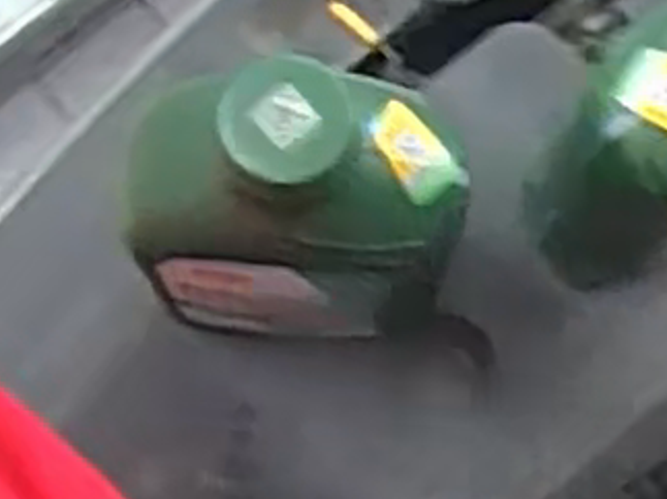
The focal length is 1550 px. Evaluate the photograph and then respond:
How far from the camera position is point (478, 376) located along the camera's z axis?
2.115 feet

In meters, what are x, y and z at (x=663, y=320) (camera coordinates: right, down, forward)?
(0.137, 0.030, 0.649)

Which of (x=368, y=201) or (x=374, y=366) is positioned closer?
(x=368, y=201)

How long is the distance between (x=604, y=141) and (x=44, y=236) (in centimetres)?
26.5

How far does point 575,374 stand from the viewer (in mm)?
647

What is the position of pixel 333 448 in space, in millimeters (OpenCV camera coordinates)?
(0, 81, 631)

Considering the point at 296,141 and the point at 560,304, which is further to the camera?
the point at 560,304

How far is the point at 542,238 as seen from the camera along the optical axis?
63.2 cm

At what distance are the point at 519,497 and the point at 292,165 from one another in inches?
9.80

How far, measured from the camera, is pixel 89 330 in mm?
645

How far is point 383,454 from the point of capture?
2.075 feet

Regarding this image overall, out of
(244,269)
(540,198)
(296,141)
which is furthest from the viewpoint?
(540,198)

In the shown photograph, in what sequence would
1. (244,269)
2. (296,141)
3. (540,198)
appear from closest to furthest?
(296,141) < (244,269) < (540,198)

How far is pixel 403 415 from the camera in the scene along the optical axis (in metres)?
0.638

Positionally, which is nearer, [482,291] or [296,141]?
[296,141]

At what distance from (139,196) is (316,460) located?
171 mm

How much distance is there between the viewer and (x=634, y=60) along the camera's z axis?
19.11 inches

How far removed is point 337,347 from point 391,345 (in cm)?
2.2

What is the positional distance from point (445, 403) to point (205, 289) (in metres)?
0.148

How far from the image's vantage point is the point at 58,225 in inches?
25.78

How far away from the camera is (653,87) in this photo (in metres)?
0.480

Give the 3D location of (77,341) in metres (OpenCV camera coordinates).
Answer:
(-0.107, 0.038, 0.644)

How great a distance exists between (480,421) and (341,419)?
2.26 inches
